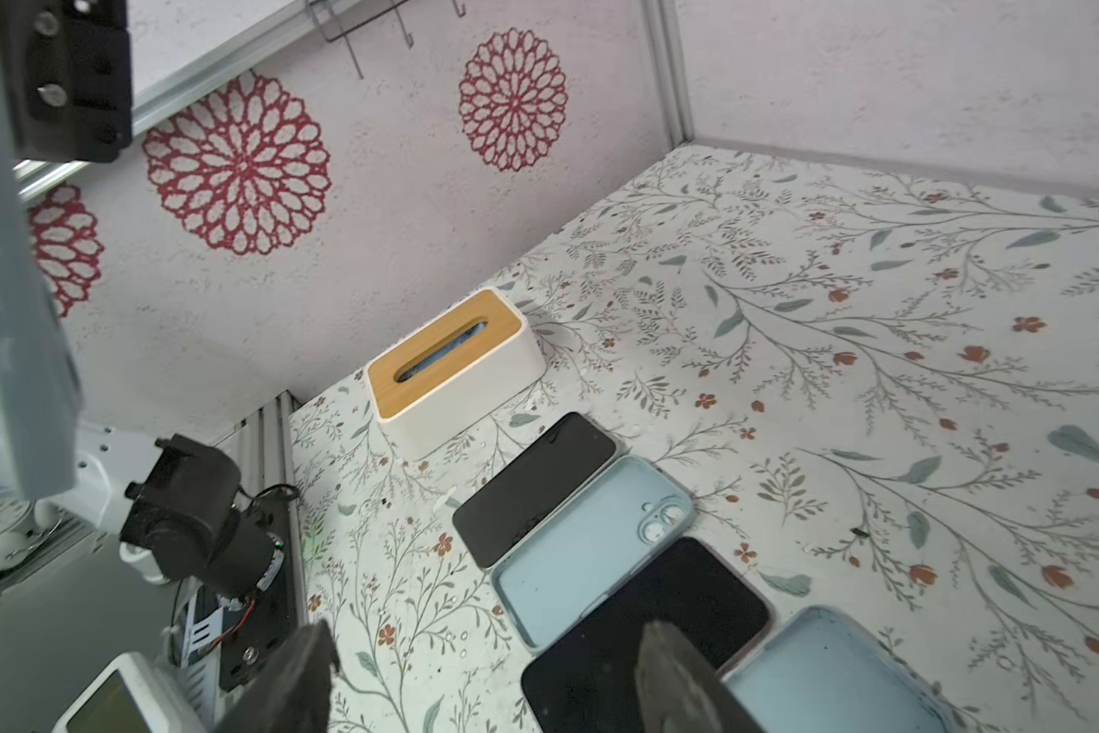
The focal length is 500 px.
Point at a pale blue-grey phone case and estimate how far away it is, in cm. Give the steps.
Position in the image: (616, 524)
Endpoints: (509, 614), (668, 478)
Apparent size = sqrt((668 - 509)^2 + (614 - 478)^2) = 209 px
Physical size ≈ 15.3 cm
Distance from the camera = focal length * physical size / apparent size = 500 * 15.3 / 209 = 36.6 cm
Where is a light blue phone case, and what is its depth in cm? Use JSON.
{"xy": [855, 721], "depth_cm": 24.7}
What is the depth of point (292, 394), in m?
0.784
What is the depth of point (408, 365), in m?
0.557
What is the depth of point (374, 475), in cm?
54.5
